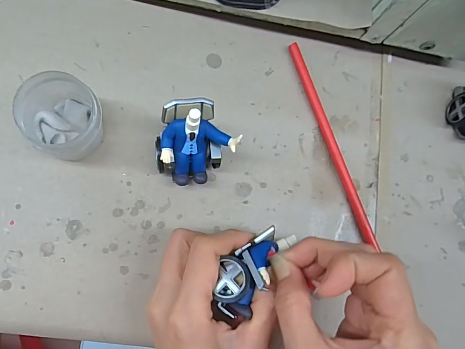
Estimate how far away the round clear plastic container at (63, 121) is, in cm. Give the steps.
Edges: (12, 115), (102, 115)
Real span ≈ 6.4 cm
Span in pixels = 102 − 12 = 90 px
Focal length ≈ 330 px
Distance from the camera = focal length × real span ÷ span in pixels = 330 × 6.4 ÷ 90 = 23.5 cm
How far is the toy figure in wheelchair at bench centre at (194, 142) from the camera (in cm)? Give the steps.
Edges: (199, 98), (199, 184)
Real span ≈ 6.1 cm
Span in pixels = 184 − 98 = 86 px
Distance from the camera = focal length × real span ÷ span in pixels = 330 × 6.1 ÷ 86 = 23.4 cm
